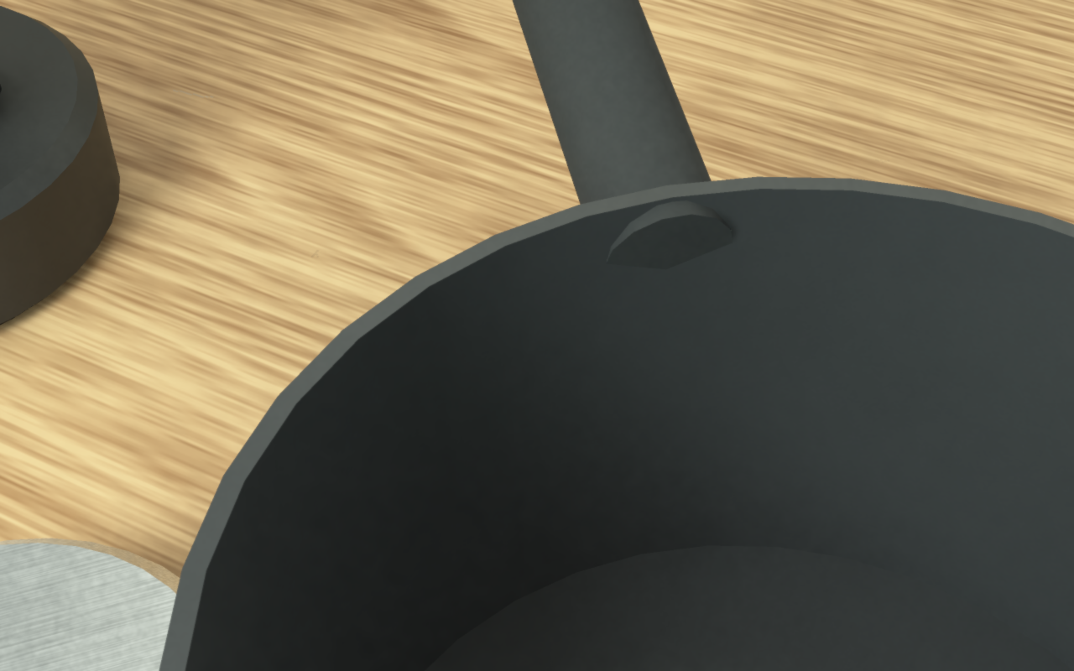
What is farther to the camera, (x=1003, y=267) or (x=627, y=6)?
(x=627, y=6)

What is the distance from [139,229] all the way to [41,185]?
0.132 ft

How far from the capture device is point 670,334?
0.809 feet

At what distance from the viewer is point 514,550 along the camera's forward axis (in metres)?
0.27

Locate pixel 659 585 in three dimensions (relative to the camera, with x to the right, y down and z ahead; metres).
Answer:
(0.024, 0.049, 0.283)

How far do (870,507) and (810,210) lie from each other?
0.07 meters

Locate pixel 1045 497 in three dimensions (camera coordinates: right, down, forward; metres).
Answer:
(0.090, 0.029, 0.254)

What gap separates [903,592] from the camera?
0.928ft

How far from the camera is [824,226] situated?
0.23 m

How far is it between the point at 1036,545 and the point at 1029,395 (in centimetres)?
3.5

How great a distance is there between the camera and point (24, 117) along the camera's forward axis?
0.34 metres

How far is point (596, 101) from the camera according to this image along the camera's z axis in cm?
23.9

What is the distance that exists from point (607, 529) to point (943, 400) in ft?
0.23

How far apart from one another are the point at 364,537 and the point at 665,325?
62 mm

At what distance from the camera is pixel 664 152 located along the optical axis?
0.761 ft

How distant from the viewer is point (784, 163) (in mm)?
383

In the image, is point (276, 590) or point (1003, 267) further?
point (1003, 267)

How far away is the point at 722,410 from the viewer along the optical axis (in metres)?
0.26

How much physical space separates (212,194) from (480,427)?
0.16 meters

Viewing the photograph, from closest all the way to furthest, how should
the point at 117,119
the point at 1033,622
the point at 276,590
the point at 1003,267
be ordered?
the point at 276,590
the point at 1003,267
the point at 1033,622
the point at 117,119

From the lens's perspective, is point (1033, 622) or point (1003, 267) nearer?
point (1003, 267)

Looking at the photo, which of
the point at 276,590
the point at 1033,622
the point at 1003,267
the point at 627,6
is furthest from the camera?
the point at 1033,622

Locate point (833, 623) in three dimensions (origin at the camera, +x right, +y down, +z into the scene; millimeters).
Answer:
(57, 56, 278)
